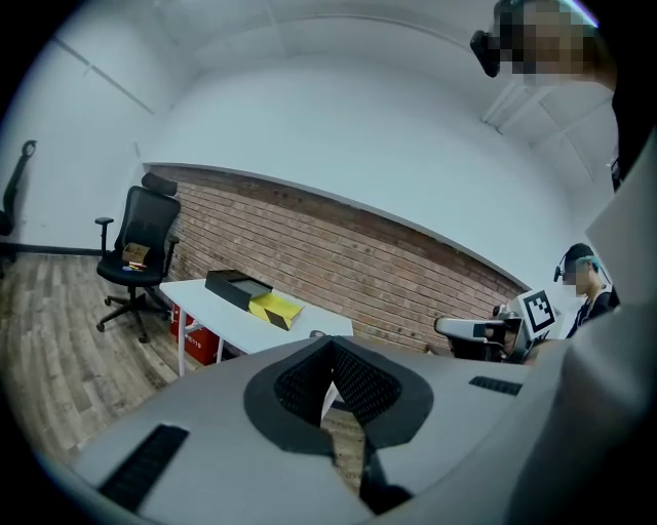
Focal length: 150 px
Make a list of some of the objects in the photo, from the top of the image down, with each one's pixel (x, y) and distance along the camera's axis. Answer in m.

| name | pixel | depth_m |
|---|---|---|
| black and yellow box | [270, 307] | 0.692 |
| red box | [202, 345] | 0.830 |

